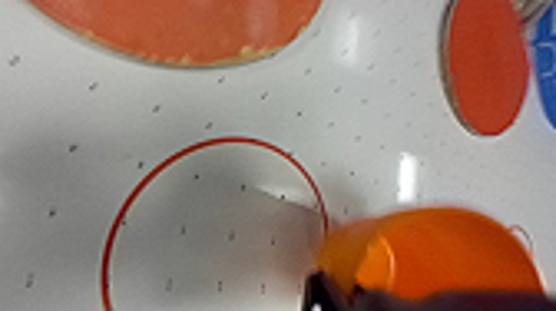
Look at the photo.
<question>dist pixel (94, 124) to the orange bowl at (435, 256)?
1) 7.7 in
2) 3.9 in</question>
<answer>1) 7.7 in</answer>
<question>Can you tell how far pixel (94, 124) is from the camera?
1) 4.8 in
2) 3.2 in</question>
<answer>1) 4.8 in</answer>
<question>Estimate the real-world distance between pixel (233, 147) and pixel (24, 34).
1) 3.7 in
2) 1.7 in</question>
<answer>1) 3.7 in</answer>
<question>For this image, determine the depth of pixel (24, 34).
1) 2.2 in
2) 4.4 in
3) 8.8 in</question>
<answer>2) 4.4 in</answer>
